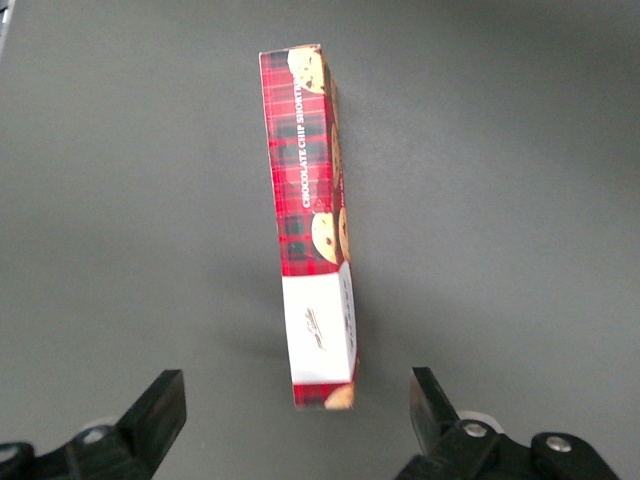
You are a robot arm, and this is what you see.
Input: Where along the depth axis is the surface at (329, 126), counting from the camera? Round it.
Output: about 27cm
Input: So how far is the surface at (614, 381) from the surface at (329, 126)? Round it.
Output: about 34cm
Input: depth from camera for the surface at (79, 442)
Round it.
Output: about 10cm
